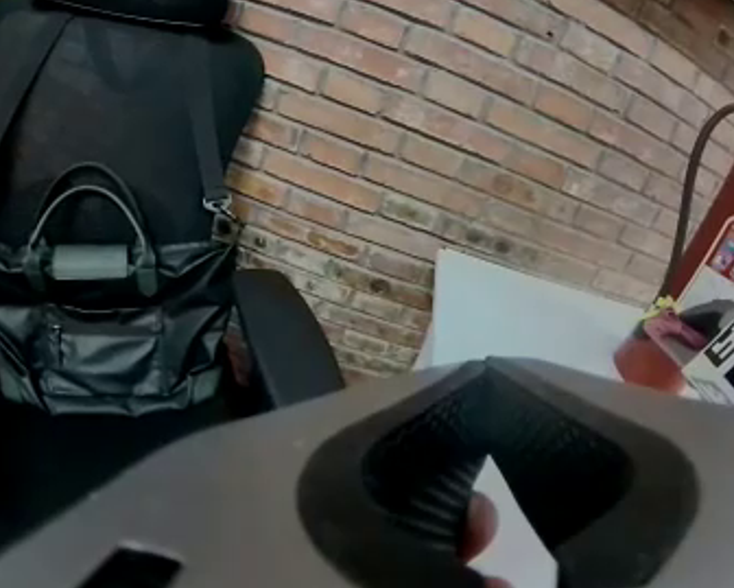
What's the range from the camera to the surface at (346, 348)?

853 mm from the camera.

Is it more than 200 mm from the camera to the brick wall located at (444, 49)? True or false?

true

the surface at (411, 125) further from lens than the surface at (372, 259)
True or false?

false

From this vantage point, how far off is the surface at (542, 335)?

Estimated at 490 mm.

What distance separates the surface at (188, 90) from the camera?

Estimated at 489 mm.

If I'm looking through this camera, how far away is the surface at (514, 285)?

593 mm.

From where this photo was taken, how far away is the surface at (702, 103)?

340 mm or so.

